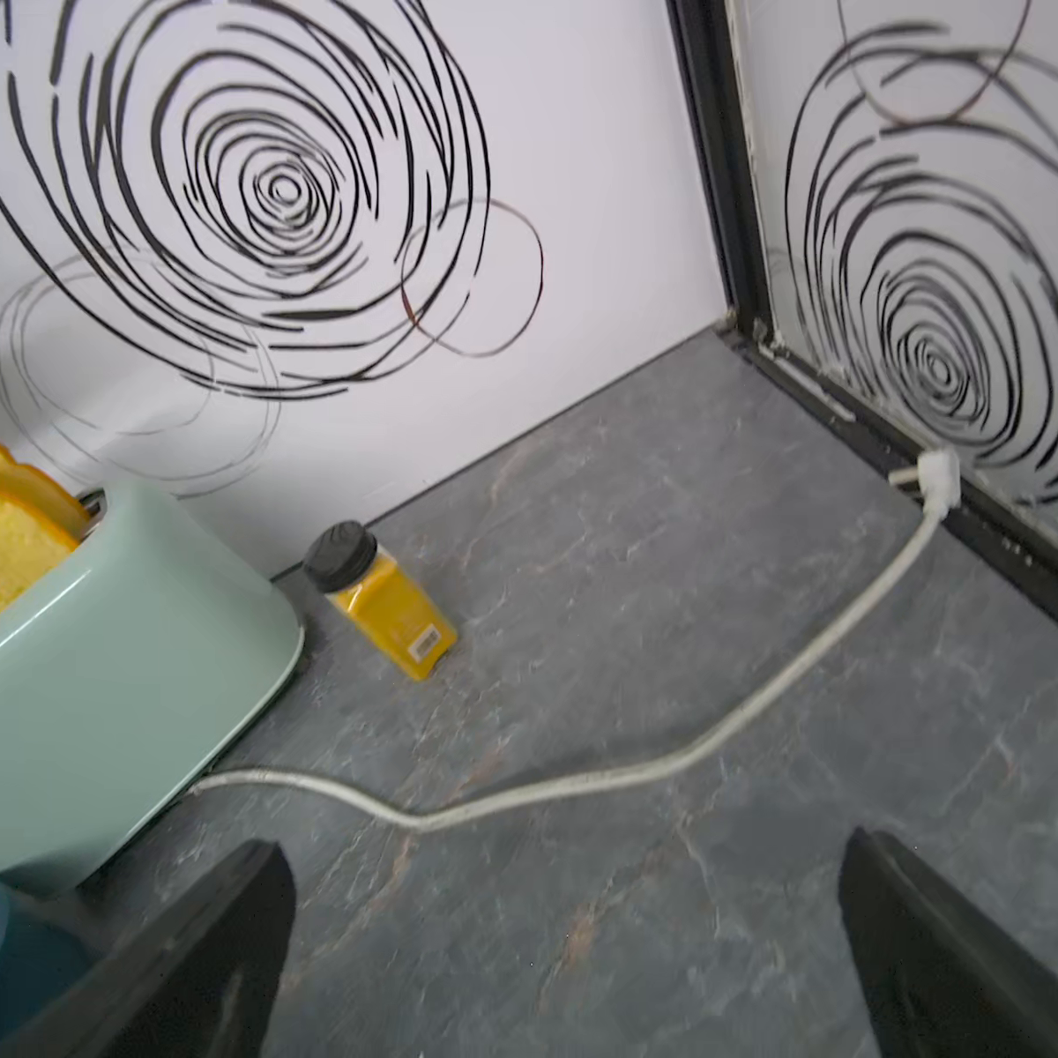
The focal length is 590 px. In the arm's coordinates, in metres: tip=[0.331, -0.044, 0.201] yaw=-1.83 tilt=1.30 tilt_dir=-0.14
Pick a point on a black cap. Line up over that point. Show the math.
Black cap: at (345, 553)
Going straight down, the gripper lands at: (778, 1055)
Gap right in the picture: about -0.174 m
Gap up in the picture: about 0.202 m
Picture right, in the arm's axes = (cos(yaw), sin(yaw)) = (cos(-1.83), sin(-1.83)) = (-0.256, -0.967)
Picture up, in the arm's axes = (-sin(yaw), cos(yaw)) = (0.967, -0.256)
Move = gap right * picture right + gap up * picture up = -0.174 * (-0.256, -0.967) + 0.202 * (0.967, -0.256) = (0.240, 0.117) m
Target = tip + move = (0.331, -0.044) + (0.240, 0.117) = (0.571, 0.073) m
Length of the move = sqrt(0.240^2 + 0.117^2) = 0.267 m
Lined up before the move (within 0.02 m)? 0.267 >= 0.02, so no
